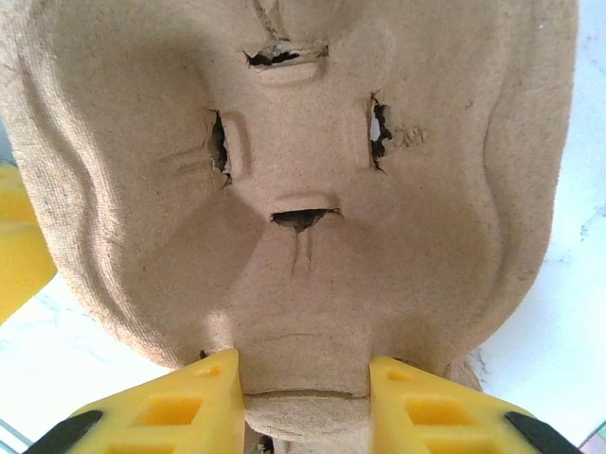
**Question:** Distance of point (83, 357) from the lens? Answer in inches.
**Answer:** 8.3

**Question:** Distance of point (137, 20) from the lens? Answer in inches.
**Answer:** 3.2

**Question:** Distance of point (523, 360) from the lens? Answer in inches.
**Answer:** 6.9

